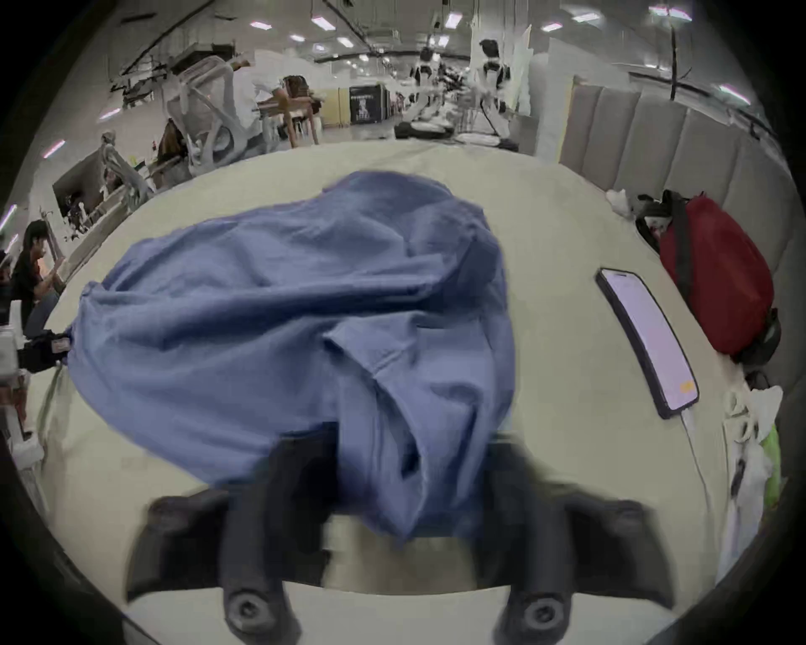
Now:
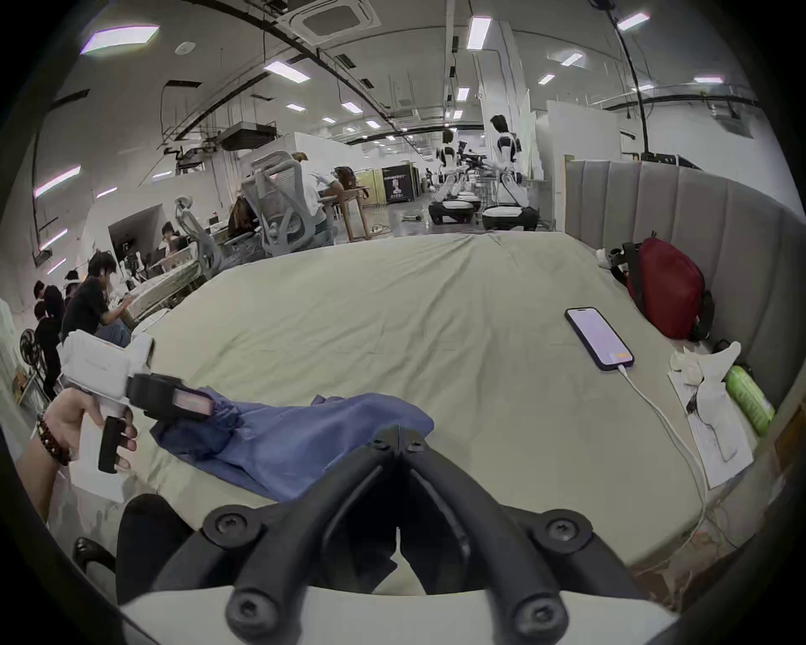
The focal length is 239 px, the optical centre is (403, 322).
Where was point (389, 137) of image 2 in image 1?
[363, 58]
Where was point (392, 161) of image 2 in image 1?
[362, 82]
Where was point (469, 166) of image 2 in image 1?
[446, 88]
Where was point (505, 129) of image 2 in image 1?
[495, 54]
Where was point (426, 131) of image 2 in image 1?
[405, 54]
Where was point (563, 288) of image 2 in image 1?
[579, 227]
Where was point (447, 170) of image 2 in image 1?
[421, 89]
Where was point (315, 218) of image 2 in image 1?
[248, 131]
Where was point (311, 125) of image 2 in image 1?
[276, 43]
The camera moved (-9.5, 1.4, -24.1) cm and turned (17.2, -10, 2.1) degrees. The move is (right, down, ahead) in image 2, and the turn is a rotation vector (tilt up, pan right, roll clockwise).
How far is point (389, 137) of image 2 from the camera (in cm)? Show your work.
Match in image 1: (363, 58)
Lens distortion: too large to triangulate
Estimated depth ~ 608.3 cm
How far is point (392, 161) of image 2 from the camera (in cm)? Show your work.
Match in image 1: (362, 82)
Lens distortion: too large to triangulate
Estimated depth ~ 646.3 cm
